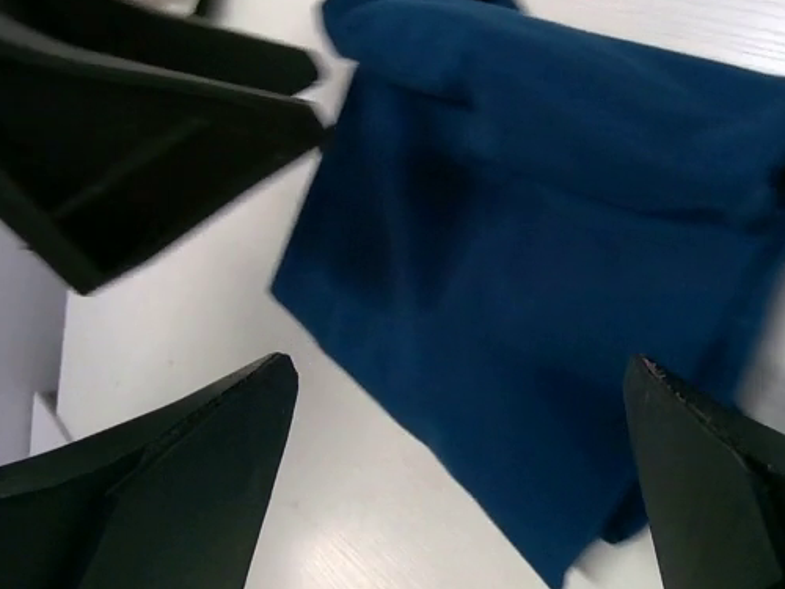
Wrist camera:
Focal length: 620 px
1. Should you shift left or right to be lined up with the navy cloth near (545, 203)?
Right.
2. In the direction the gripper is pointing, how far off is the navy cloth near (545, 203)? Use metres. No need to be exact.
0.10 metres.
